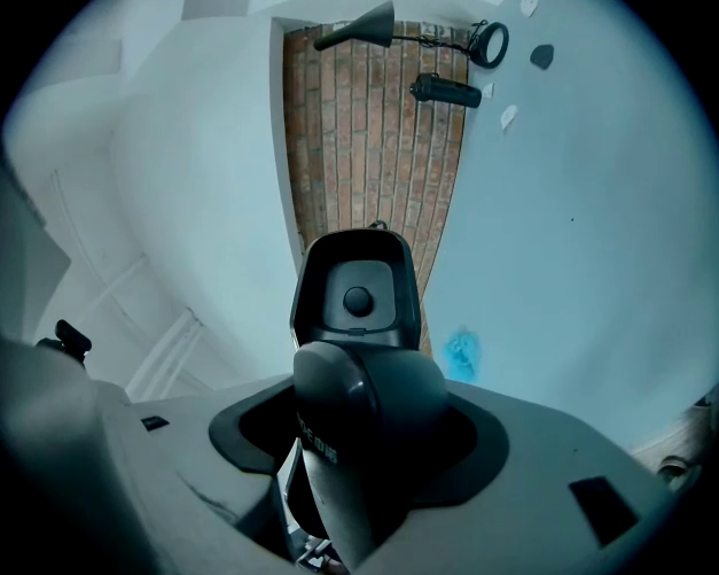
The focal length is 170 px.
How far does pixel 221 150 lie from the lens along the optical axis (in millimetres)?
462

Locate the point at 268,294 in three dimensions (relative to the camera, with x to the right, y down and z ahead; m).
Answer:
(-0.526, 0.041, 0.938)

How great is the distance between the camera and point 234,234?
0.706m

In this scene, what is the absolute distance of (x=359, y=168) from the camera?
1.965ft

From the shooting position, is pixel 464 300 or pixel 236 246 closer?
pixel 464 300

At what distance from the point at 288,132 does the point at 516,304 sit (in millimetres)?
915

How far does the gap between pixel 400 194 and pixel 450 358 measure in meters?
0.617

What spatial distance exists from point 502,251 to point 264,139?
2.616ft

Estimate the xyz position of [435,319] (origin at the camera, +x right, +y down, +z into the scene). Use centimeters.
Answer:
(33.6, 14.3, 73.0)

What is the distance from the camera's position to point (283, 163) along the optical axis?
544 millimetres

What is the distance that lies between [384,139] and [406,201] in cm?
25.5

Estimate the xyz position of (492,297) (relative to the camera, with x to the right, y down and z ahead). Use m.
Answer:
(0.315, 0.025, 0.353)

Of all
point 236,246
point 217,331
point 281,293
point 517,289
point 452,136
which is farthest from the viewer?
point 217,331

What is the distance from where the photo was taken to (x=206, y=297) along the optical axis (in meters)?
1.082

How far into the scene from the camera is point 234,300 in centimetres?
102.9

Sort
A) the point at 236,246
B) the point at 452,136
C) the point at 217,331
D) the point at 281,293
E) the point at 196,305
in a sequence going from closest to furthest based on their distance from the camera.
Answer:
the point at 452,136
the point at 236,246
the point at 281,293
the point at 196,305
the point at 217,331

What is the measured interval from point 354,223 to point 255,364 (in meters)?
1.978

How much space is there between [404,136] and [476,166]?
283mm

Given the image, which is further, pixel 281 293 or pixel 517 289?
pixel 281 293

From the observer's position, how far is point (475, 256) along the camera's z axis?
0.444 meters

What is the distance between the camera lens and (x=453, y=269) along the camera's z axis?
0.590 meters

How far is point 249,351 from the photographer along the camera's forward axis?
5.090ft

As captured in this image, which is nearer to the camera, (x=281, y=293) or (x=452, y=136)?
(x=452, y=136)
